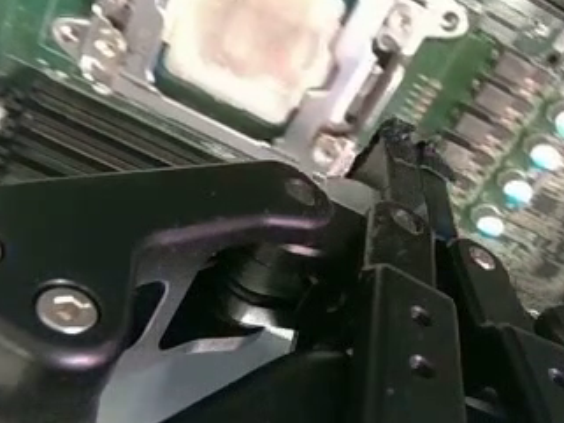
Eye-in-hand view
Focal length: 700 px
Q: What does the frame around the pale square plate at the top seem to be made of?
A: Metal
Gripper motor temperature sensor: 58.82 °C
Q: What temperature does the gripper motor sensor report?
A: The gripper motor sensor reports 58.82 °C.
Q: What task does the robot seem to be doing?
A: Working on a computer circuit board
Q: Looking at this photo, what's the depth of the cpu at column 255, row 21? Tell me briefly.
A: Approximately 0.190 meters.
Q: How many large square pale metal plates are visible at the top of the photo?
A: One
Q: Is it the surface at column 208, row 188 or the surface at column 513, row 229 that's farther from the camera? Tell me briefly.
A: My answer is the surface at column 513, row 229.
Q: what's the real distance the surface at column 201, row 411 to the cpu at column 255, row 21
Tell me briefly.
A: My estimate is 0.137 meters.
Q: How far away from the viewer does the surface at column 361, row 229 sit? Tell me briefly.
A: About 0.119 meters.
